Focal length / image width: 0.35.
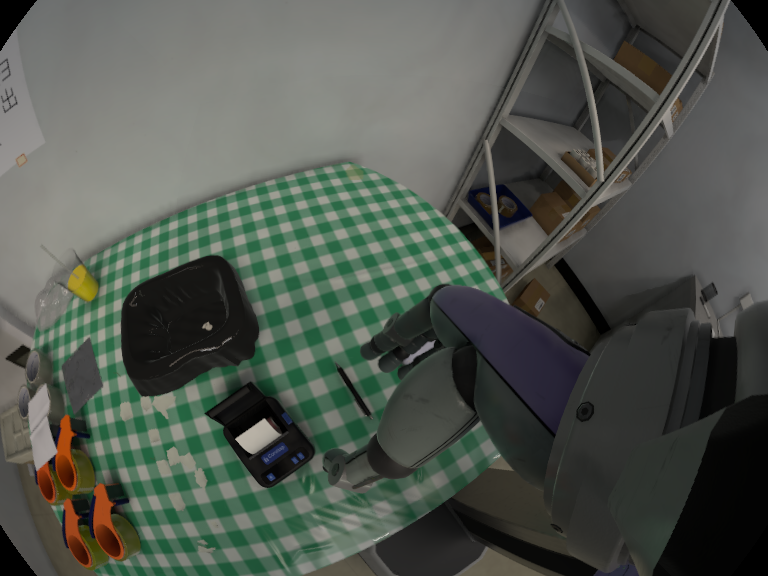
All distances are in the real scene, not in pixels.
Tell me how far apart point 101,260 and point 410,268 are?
832 mm

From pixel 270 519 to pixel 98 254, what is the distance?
77.6 cm

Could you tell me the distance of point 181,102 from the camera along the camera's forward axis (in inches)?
14.03

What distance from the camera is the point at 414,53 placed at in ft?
1.73

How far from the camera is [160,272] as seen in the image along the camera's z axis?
18.65 inches

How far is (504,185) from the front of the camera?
1298 mm

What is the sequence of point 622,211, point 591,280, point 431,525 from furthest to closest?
point 591,280 → point 622,211 → point 431,525

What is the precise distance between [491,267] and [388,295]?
1.03 meters

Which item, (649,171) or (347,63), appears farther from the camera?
(649,171)

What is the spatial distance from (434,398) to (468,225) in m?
1.74

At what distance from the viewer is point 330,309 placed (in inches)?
20.48

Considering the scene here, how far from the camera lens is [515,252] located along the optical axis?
3.692 feet

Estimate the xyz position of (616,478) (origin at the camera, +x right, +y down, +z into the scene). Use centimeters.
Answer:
(3.6, 3.0, 2.4)

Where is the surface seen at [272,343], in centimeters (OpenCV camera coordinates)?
(-20.5, 10.2, 46.3)

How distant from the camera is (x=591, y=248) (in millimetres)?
1509

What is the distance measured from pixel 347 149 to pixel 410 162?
0.28 m

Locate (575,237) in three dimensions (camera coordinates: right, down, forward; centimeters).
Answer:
(114.7, -30.2, 132.9)

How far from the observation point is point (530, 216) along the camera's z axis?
3.967 ft

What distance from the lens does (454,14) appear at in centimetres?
44.0

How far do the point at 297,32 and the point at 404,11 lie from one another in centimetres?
26.3

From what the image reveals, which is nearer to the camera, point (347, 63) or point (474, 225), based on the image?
point (347, 63)

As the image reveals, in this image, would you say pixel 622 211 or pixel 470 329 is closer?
pixel 470 329

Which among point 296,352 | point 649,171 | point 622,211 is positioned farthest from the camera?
point 622,211
